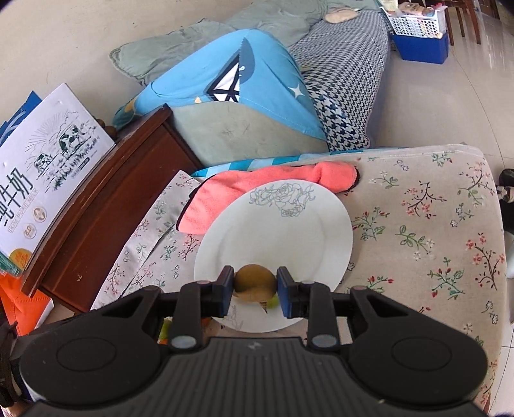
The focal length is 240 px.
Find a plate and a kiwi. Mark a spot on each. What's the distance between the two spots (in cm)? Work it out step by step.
Plate: at (289, 231), depth ≈ 29.0 cm
Kiwi: at (254, 282), depth ≈ 12.8 cm
Offset in the image plane ≈ 4.7 cm
Depth offset = 29.0 − 12.8 = 16.2 cm
Total distance = √(offset in the image plane² + depth offset²) = √(4.7² + 16.2²) = 16.9 cm
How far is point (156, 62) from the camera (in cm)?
63.0
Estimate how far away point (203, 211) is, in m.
0.387
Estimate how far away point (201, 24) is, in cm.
81.9
